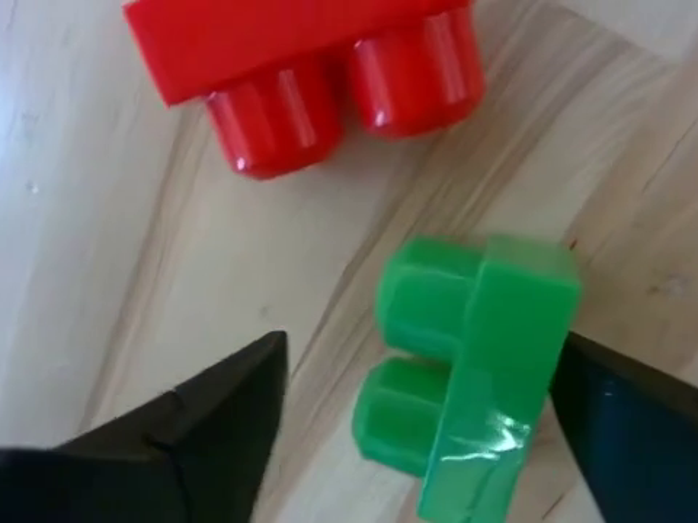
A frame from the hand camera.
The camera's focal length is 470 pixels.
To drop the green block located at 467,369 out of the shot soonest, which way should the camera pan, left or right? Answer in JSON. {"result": "left"}
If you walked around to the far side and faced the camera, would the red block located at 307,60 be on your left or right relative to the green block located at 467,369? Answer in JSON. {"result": "right"}
